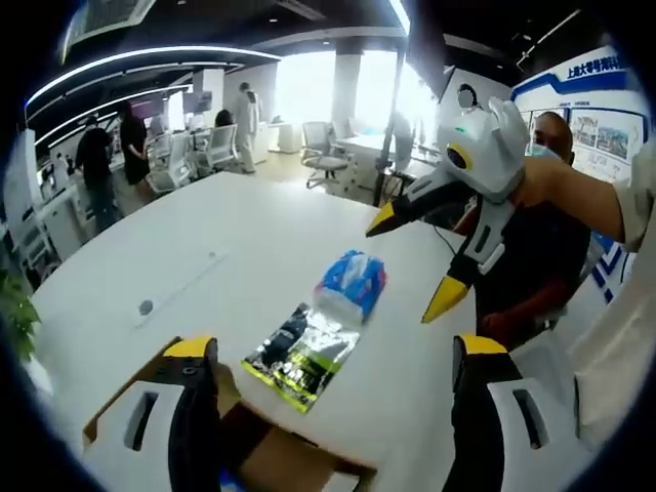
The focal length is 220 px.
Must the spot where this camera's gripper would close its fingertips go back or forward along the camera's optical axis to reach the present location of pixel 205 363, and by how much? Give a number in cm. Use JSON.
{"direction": "back", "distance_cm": 5.3}

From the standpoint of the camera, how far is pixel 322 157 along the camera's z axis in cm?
262.0

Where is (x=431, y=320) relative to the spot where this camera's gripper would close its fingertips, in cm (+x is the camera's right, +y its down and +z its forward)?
(8.6, 1.6, 4.5)

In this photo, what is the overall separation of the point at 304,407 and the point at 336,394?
0.049 metres

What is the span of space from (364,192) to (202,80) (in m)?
5.408

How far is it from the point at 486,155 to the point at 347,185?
2.765 metres

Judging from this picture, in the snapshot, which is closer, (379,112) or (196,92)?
(196,92)

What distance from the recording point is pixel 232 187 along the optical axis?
82.3cm

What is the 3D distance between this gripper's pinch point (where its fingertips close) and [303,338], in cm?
22.6

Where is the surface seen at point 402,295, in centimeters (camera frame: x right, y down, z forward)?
(13.5, 10.5, 41.8)

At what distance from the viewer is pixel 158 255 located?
0.431 m

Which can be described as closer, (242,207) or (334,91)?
(242,207)

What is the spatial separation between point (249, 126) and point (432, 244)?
311.1 cm

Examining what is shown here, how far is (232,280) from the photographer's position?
1.335 feet

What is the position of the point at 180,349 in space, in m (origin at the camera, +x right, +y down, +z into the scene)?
(-0.074, 0.050, 0.075)

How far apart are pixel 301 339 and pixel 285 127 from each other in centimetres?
465.8

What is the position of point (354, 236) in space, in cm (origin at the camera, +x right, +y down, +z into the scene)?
(4.9, -2.2, 58.1)

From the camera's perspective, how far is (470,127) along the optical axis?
0.130m

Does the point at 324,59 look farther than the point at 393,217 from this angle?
Yes

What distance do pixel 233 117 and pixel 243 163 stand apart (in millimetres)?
900

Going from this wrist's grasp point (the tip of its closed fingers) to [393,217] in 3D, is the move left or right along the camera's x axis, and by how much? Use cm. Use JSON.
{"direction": "right", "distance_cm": 6.8}

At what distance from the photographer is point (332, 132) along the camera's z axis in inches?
111.22

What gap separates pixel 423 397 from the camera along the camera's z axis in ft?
0.800

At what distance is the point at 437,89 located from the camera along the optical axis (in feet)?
2.593

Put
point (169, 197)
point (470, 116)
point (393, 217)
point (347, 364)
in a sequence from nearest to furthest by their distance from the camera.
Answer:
point (470, 116), point (393, 217), point (347, 364), point (169, 197)

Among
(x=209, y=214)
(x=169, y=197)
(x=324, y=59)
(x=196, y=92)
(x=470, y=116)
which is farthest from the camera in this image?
(x=324, y=59)

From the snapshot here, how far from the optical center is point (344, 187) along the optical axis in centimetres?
280.4
